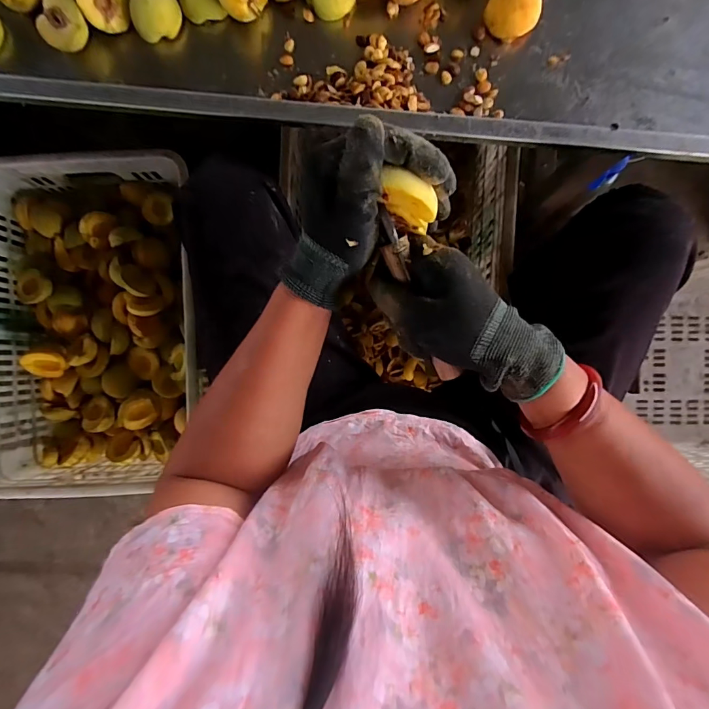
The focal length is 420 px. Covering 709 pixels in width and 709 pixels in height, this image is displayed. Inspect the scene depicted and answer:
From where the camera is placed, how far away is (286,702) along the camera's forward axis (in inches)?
6.77

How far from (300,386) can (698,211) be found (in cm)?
93.5

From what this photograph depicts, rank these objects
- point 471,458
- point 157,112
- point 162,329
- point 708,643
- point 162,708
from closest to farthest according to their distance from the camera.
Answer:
point 162,708
point 708,643
point 471,458
point 157,112
point 162,329

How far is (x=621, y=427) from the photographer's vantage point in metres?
0.292

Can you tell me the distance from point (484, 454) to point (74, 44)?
648 millimetres

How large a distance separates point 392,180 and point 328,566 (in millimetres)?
225

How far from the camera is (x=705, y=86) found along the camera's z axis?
50.6 cm

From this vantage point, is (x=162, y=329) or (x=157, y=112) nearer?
(x=157, y=112)

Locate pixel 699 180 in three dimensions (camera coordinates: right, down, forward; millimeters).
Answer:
(655, -330, 807)

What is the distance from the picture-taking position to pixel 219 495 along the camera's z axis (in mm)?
328

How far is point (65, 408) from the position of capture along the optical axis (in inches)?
29.77

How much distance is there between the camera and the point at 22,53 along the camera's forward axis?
0.520 meters

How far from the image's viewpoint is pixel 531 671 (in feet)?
0.665

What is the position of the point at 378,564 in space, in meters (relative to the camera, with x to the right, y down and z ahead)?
(0.014, 0.122, 0.241)

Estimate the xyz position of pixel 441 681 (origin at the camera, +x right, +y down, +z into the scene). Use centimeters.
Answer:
(4.1, 15.5, 19.5)

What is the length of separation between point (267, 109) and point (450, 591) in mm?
481

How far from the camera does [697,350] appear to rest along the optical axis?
86.5 cm

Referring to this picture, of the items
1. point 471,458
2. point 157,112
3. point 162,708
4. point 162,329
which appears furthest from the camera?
point 162,329

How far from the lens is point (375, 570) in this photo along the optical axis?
0.237 meters

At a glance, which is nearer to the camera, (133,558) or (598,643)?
(598,643)

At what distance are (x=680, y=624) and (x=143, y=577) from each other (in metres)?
0.288

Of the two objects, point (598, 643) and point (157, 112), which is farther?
point (157, 112)

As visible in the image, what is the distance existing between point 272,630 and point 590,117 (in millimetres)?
602
